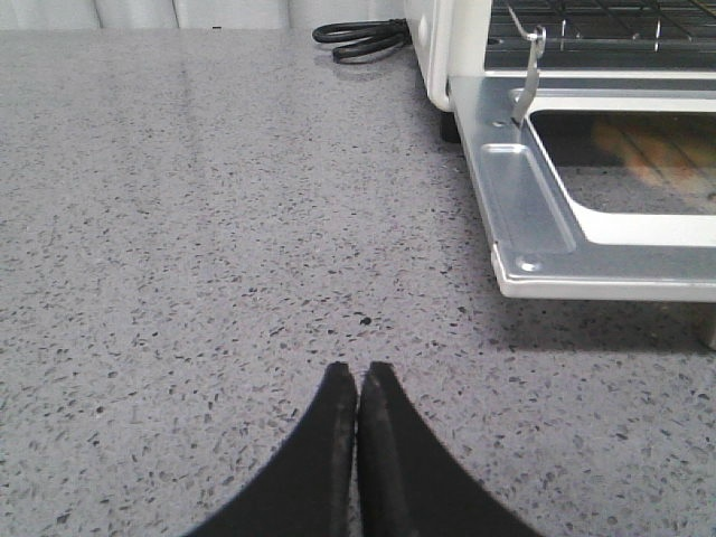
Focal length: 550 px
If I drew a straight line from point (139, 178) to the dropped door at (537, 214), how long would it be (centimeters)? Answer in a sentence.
The straight-line distance between point (139, 178) and the dropped door at (537, 214) is 20.8 cm.

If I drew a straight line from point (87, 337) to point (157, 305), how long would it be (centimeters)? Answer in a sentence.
The straight-line distance between point (87, 337) and point (157, 305) is 2.5 cm.

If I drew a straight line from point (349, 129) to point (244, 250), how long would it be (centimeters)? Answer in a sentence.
The straight-line distance between point (349, 129) and point (244, 250) is 13.8 cm.

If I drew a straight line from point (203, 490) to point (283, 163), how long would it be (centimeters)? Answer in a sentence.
The straight-line distance between point (203, 490) and point (283, 163) is 19.2 cm.

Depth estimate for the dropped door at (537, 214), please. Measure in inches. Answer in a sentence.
Looking through the camera, the dropped door at (537, 214) is about 7.3 in away.

